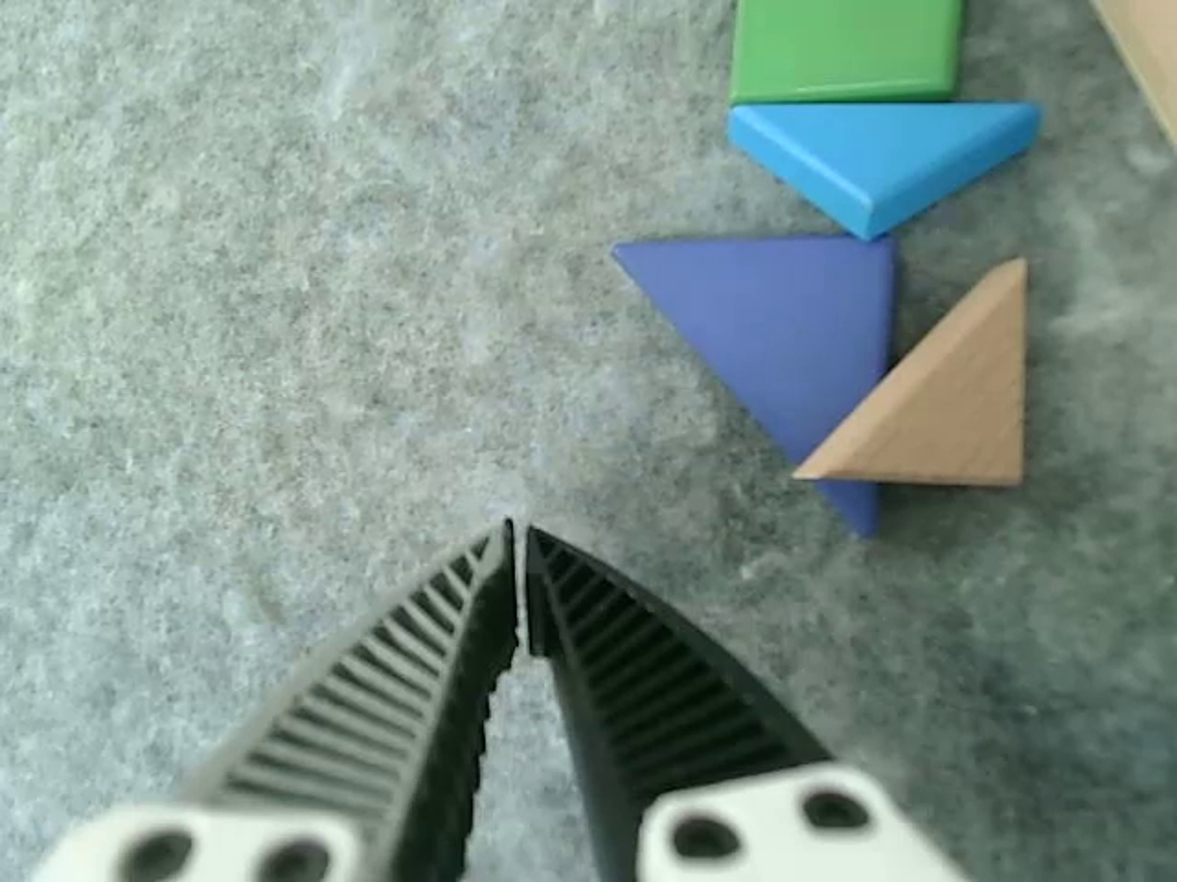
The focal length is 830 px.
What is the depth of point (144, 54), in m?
0.166
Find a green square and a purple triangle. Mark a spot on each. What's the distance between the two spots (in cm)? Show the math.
Green square: pixel (846, 46), depth ≈ 12.4 cm
Purple triangle: pixel (782, 331), depth ≈ 12.7 cm
Offset in the image plane ≈ 4.3 cm
Depth offset = 12.7 - 12.4 = 0.3 cm
Total distance = √(offset in the image plane² + depth offset²) = √(4.3² + 0.3²) = 4.3 cm
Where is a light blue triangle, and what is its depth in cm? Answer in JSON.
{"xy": [883, 151], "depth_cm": 12.1}
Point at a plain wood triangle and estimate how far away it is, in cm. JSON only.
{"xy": [938, 408], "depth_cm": 11.4}
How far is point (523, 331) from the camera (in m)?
0.143
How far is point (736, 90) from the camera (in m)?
0.129
